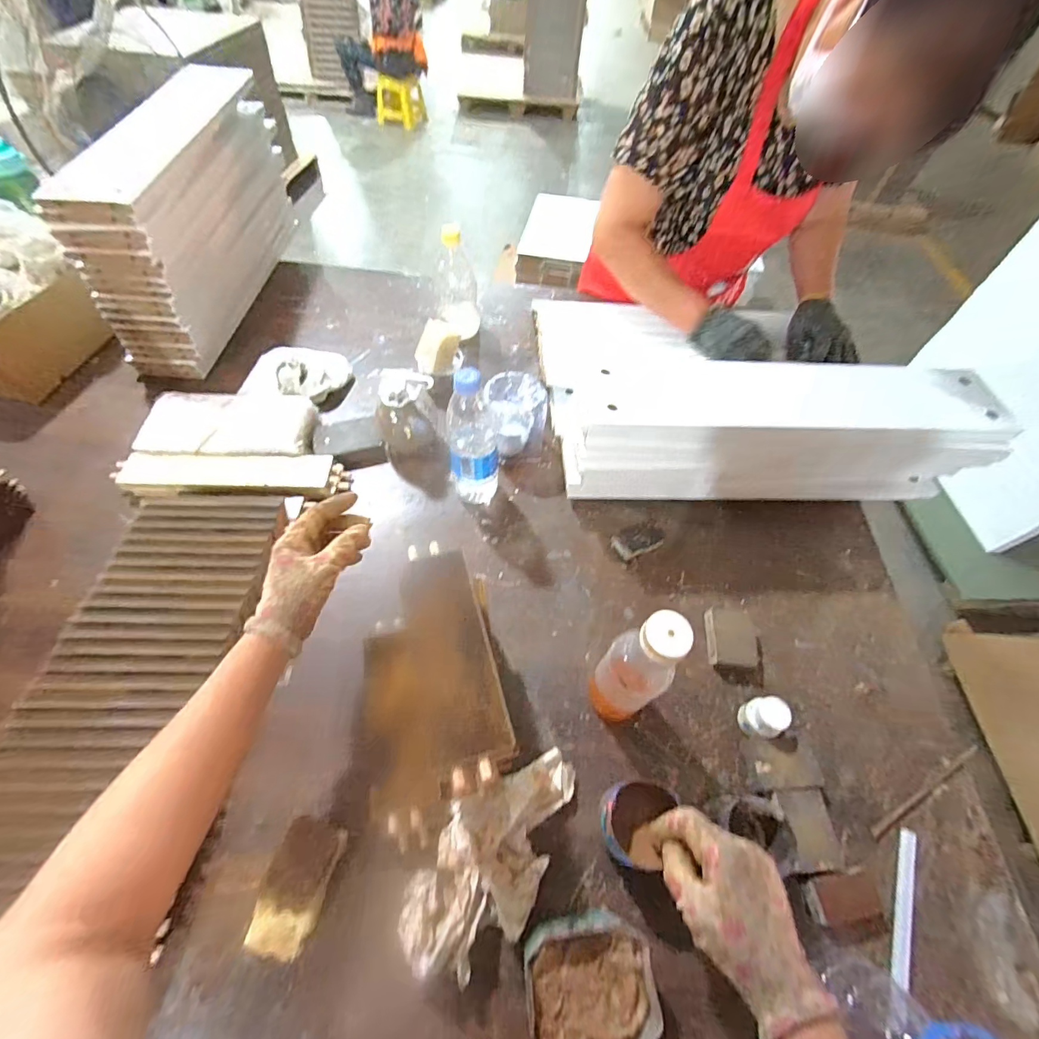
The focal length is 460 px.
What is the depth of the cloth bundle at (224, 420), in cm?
69.7
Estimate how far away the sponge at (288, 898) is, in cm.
41.8
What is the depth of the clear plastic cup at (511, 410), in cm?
71.9
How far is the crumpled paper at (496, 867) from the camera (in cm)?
44.1
